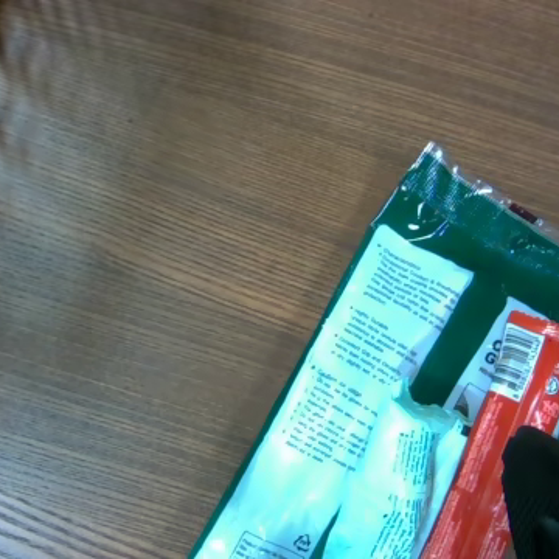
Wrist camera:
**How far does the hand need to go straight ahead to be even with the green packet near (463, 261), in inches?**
6.1

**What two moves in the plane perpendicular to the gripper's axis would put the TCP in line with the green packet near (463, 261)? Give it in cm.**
right by 10.7, down by 2.6

